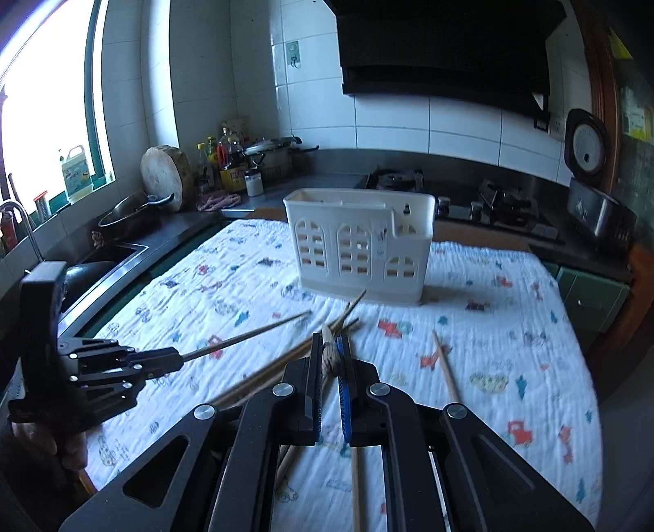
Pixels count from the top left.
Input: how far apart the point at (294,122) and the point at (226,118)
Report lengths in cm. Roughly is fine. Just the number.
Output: 38
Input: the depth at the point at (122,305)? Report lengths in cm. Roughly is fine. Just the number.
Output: 52
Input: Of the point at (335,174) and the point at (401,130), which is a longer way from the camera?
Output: point at (335,174)
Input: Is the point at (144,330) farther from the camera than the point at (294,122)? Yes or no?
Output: no
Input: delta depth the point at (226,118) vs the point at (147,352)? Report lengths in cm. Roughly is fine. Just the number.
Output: 87
